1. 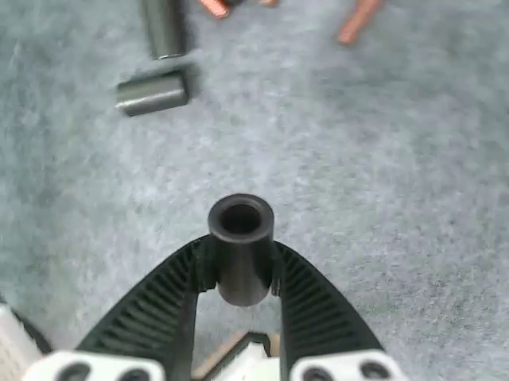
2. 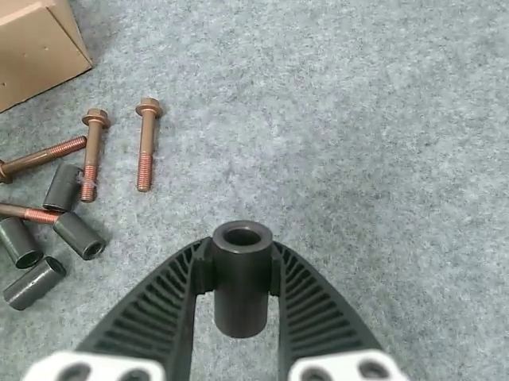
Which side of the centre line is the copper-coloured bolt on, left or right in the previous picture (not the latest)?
Right.
